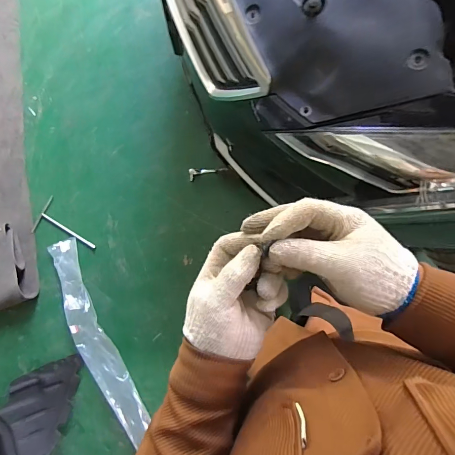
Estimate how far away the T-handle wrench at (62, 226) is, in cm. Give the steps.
Opposite edges: (48, 197), (94, 250)
Actual span parallel to the image plane ≈ 31.0 cm
Span in pixels = sqrt((94 - 48)^2 + (250 - 197)^2) = 70 px
Focal length ≈ 340 px
Depth = focal length * actual span / span in pixels = 340 * 31.0 / 70 = 150.6 cm
